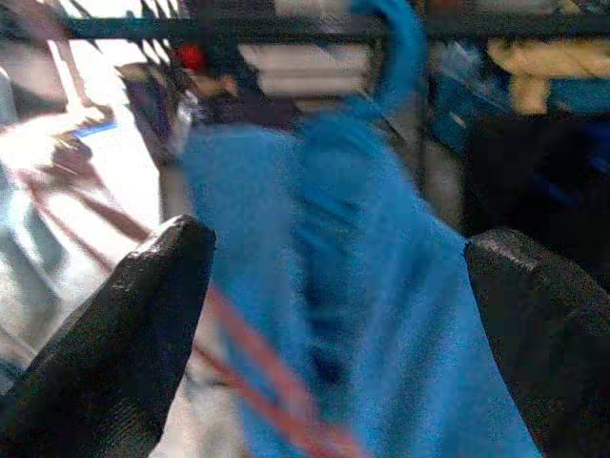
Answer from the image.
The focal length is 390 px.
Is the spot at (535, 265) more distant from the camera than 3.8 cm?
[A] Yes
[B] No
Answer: A
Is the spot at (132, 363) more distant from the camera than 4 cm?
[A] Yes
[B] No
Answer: A
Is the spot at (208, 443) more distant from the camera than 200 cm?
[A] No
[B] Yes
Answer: A
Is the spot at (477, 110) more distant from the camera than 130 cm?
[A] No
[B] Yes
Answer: A
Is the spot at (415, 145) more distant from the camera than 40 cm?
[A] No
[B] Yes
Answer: B
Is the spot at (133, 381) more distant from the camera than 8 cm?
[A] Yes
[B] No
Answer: B
